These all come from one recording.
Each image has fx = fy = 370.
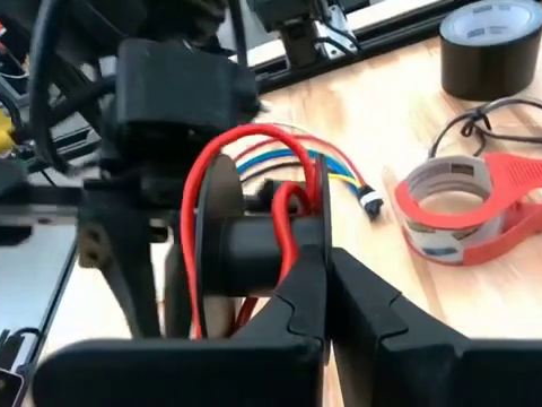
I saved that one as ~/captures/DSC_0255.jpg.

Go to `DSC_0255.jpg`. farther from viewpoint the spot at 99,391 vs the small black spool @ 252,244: the small black spool @ 252,244
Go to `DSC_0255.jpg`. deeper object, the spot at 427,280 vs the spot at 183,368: the spot at 427,280
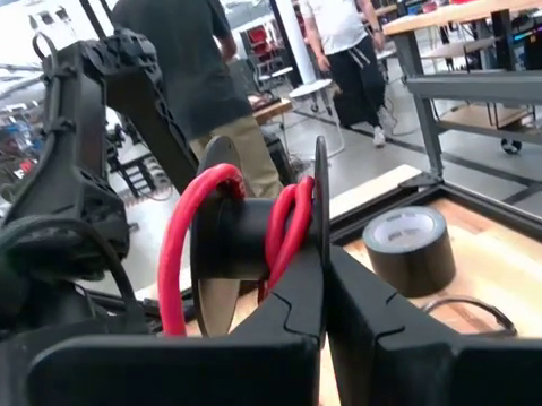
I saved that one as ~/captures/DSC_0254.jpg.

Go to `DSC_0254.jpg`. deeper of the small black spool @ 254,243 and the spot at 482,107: the spot at 482,107
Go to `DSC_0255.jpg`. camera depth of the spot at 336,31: 0.533 m
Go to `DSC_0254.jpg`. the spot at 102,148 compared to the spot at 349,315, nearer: the spot at 349,315
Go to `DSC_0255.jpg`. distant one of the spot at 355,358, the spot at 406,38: the spot at 406,38
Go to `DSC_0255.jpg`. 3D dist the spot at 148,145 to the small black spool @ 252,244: 0.076 m
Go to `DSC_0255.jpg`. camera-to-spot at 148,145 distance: 0.166 m
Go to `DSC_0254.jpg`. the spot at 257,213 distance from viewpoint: 0.130 m
